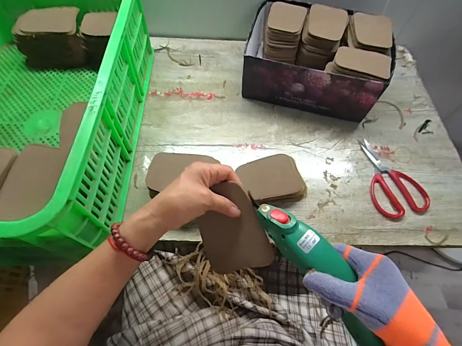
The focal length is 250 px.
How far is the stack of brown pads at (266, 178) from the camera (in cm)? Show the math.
Edges: (238, 177), (302, 177)
Real span ~ 12.9 cm
Span in the image = 302 - 238 = 64 px
Distance from the camera = focal length * real span / span in the image = 250 * 12.9 / 64 = 50.4 cm
